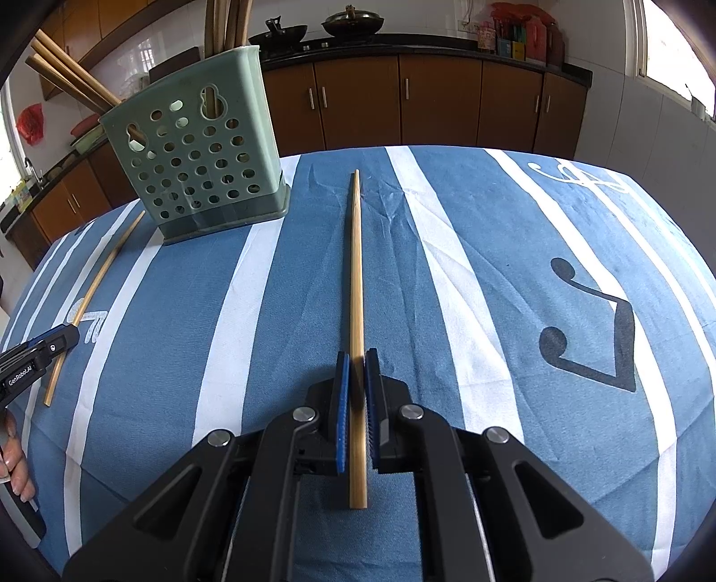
Question: the point at column 475, row 334 vs the point at column 198, row 226, which is further away
Answer: the point at column 198, row 226

Question: What's the distance to the point at column 206, row 78 from the camera position, in centimeters?
Answer: 11.9 centimetres

Question: From this vantage point, how far off is the point at column 316, row 313, in centimeters?
Answer: 15.5 centimetres

Question: Work out how far the point at column 302, row 279 is from the camera's viewpoint. (in centimeters)
Answer: 17.3 centimetres

